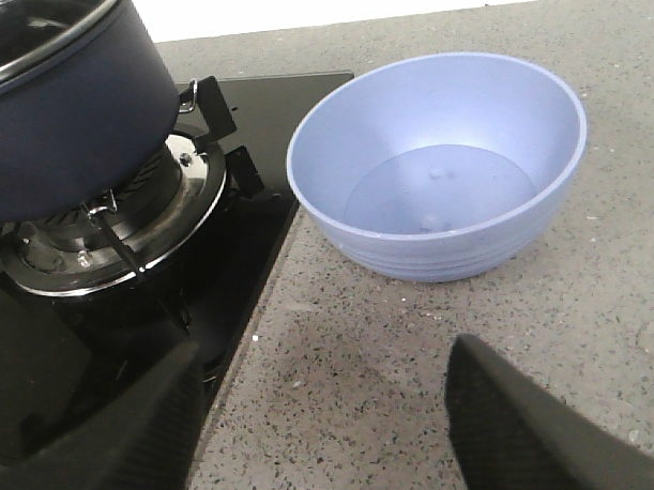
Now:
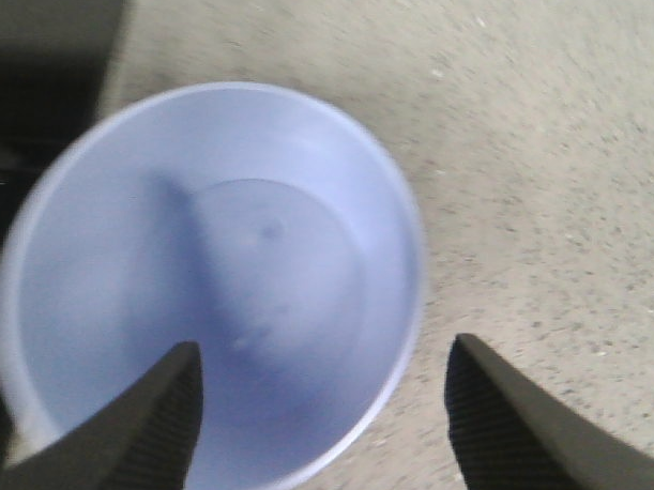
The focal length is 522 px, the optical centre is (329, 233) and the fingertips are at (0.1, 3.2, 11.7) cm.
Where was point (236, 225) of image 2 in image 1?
[420, 168]
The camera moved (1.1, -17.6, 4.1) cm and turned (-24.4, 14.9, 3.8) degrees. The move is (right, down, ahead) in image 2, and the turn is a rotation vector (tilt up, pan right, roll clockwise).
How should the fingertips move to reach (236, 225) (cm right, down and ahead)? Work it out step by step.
Match in image 1: (420, 168)
Lens distortion: small
Corrected for the turn = (420, 168) rotated by (24.4, -14.9, -3.8) degrees = (271, -88)
Disparity in y = -88 − 225 = -313 px
Pixels from centre = -88 − 233 = -321 px
Depth = (focal length × move down − pixels from centre × move ahead) ÷ disparity = (522 × (-17.6) − (-321) × 4.1) ÷ (-313) = (-9187.2 − (-1316.1)) ÷ (-313) = -7871.1 ÷ (-313) = 25.1 cm
Right of the camera = (x − centre x) × depth ÷ focal length = (236 − 329) × 25.1 ÷ 522 = -4.5 cm
Down from the camera = (y − centre y) × depth ÷ focal length = (225 − 233) × 25.1 ÷ 522 = -0.4 cm
Offset = (right, down, depth) − fingertips = (-4.5, -0.4, 25.1) − (0.1, 3.2, 11.7) = (-4.6, -3.6, 13.4) cm
Between the fingers? no
